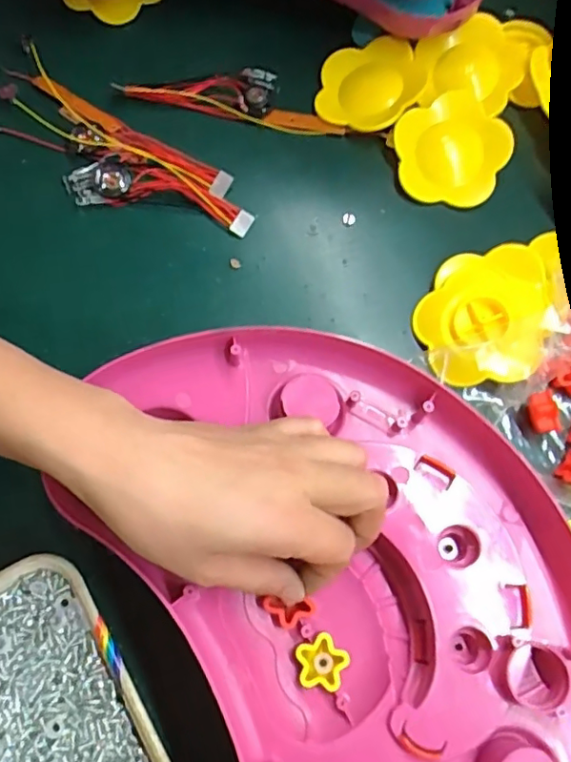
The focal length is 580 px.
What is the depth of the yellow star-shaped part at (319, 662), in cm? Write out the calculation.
Endpoints: (325, 632), (325, 691)
Actual span ≈ 3.0 cm
Span in pixels = 691 − 632 = 59 px
Distance from the camera = focal length × actual span ÷ span in pixels = 580 × 3.0 ÷ 59 = 29.5 cm
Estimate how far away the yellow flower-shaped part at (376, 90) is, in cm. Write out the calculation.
Endpoints: (320, 81), (426, 81)
Actual span ≈ 7.8 cm
Span in pixels = 426 − 320 = 106 px
Distance from the camera = focal length × actual span ÷ span in pixels = 580 × 7.8 ÷ 106 = 42.7 cm
